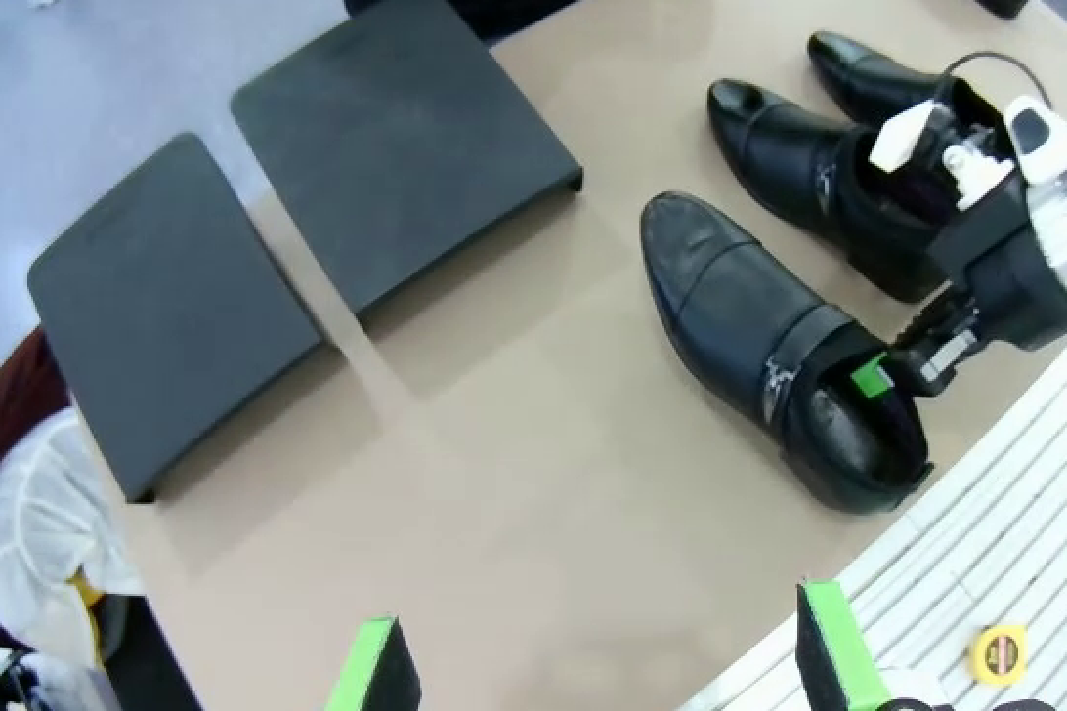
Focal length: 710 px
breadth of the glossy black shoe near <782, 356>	9.6 cm
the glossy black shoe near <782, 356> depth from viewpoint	44.3 cm
